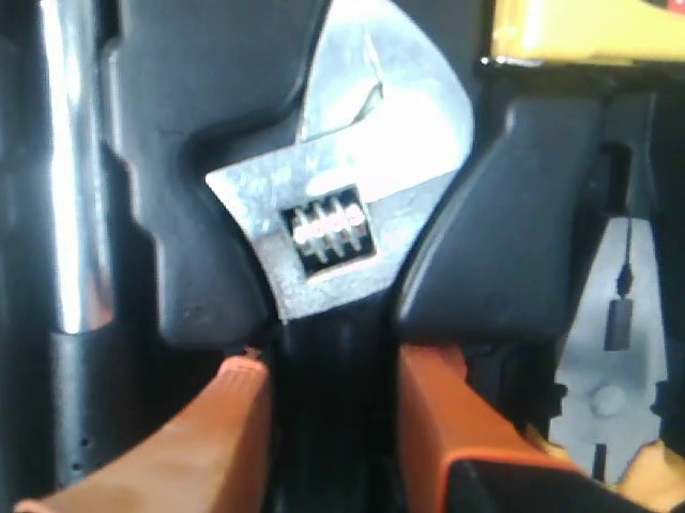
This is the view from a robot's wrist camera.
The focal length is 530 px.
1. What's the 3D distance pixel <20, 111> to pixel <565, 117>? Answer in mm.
In the real scene, pixel <20, 111> and pixel <565, 117> are separated by 95 mm, point to point.
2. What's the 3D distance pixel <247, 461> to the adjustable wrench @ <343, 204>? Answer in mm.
In the real scene, pixel <247, 461> and the adjustable wrench @ <343, 204> are separated by 45 mm, point to point.
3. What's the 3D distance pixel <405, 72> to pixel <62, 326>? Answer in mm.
In the real scene, pixel <405, 72> and pixel <62, 326> are separated by 77 mm, point to point.
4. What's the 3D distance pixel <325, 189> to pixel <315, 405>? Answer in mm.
In the real scene, pixel <325, 189> and pixel <315, 405> are separated by 43 mm, point to point.
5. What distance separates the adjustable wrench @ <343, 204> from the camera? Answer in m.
Measured from the camera, the adjustable wrench @ <343, 204> is 0.096 m away.
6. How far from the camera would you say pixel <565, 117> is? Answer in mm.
Pixel <565, 117> sits 94 mm from the camera.
